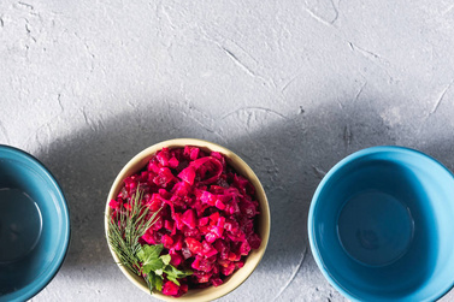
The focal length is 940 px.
* **the shredded red beet @ (196, 214) breadth:** 0.104 m.
* **width across the green herb garnish @ (139, 252):** 0.045 m.
* **direct distance the green herb garnish @ (139, 252)–the shredded red beet @ (196, 214):** 0.051 m.
